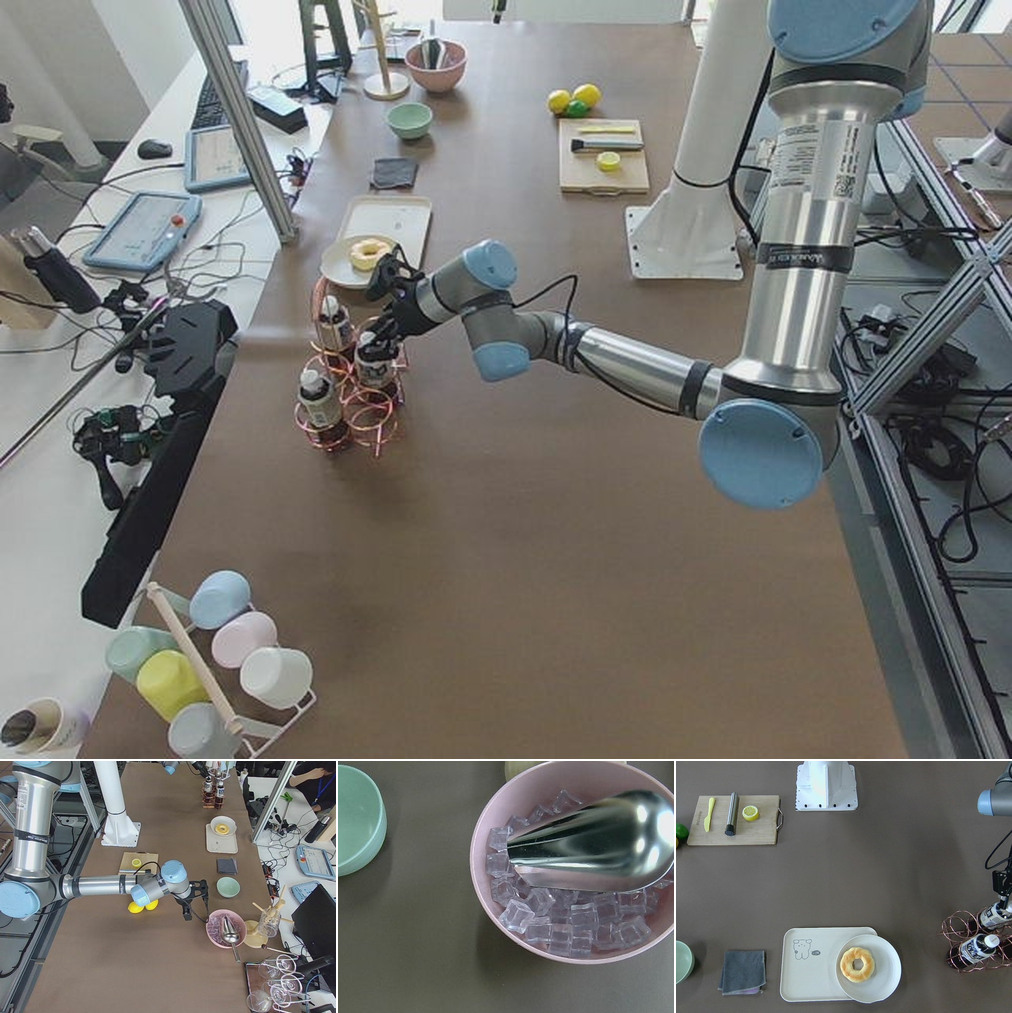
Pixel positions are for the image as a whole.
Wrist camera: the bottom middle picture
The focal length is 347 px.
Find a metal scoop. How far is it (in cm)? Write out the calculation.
Pixel: (597, 831)
Endpoints: (614, 796), (646, 885)
Apparent span = sqrt((646 - 614)**2 + (885 - 796)**2) = 95 px
Real span ~ 8.1 cm
Distance from the camera = focal length * real span / apparent span = 347 * 8.1 / 95 = 29.6 cm
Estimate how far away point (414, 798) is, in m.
0.442
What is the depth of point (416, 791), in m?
0.444
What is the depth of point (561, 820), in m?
0.318
